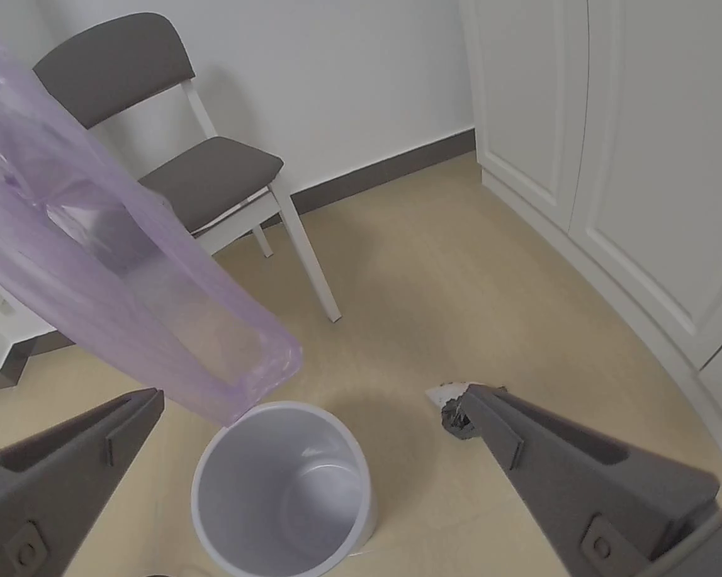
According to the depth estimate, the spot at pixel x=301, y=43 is 0.753 metres from the camera.
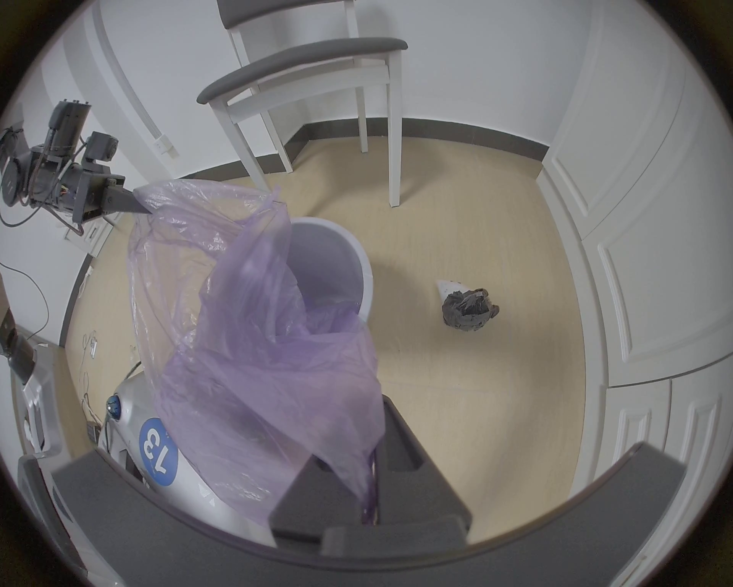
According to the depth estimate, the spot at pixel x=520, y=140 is 0.616 metres from the camera.
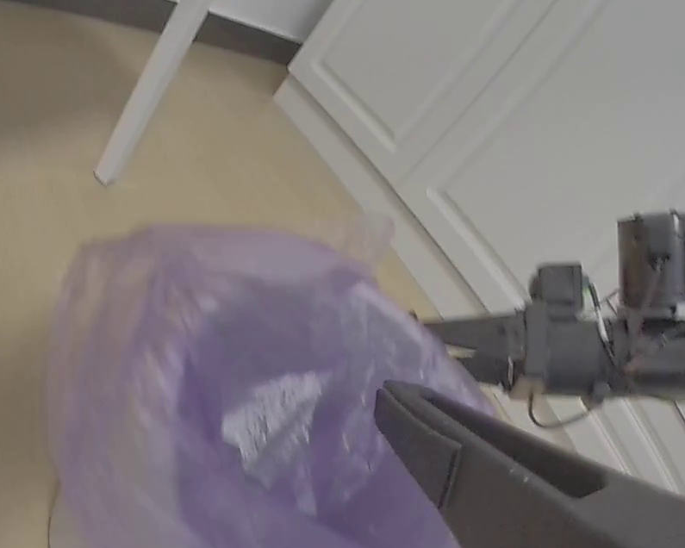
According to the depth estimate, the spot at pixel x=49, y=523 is 0.281 metres from the camera.
